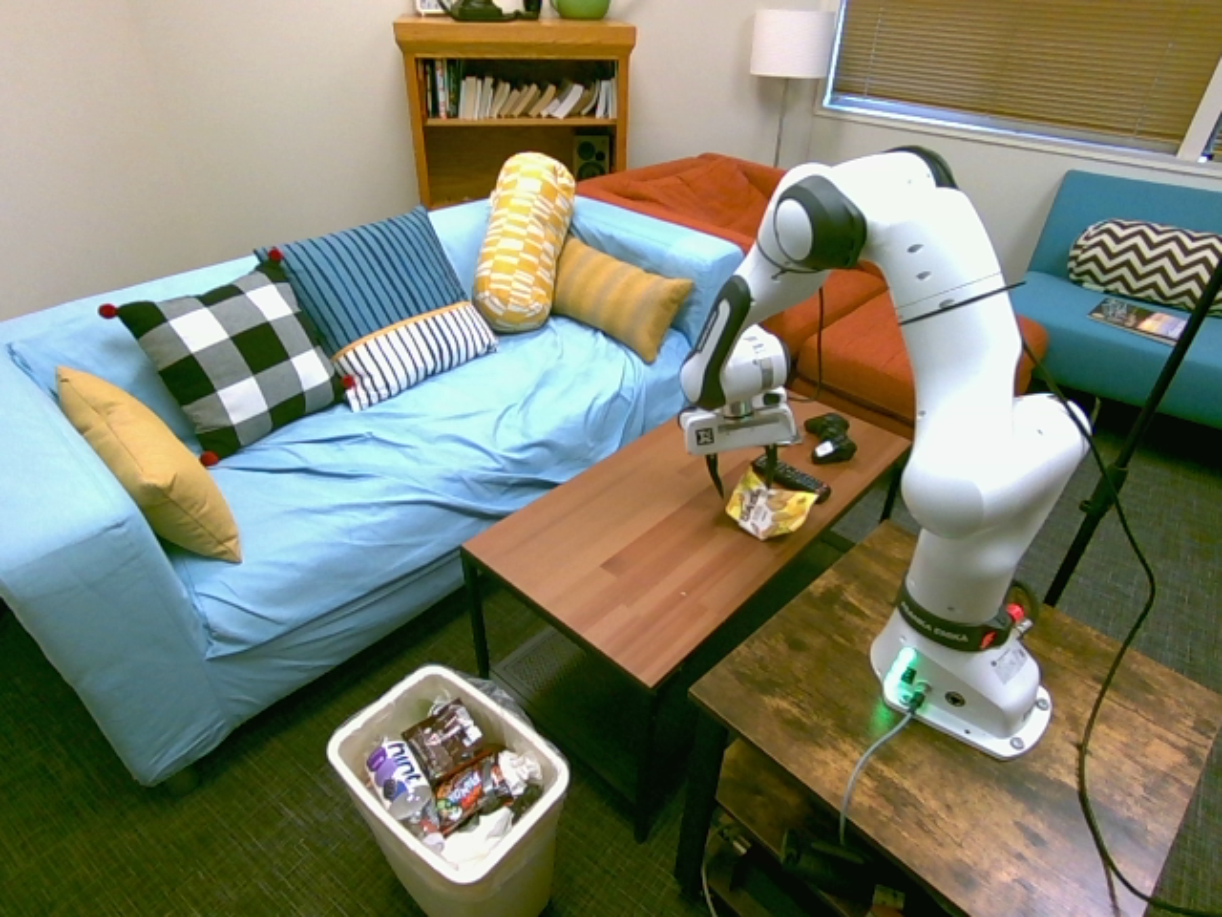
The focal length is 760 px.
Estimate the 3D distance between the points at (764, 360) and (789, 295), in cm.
17.5
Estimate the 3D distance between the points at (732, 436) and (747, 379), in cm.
19.5
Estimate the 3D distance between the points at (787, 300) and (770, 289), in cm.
3.1
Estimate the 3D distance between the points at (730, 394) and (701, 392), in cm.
4.6
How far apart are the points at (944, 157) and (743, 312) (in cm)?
30.8
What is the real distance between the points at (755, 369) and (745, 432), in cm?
19.5
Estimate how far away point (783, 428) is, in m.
1.353
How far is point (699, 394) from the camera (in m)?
1.181
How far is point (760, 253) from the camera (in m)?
1.023
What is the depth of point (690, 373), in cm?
118.7
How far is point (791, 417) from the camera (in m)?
1.340
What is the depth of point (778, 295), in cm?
102.8
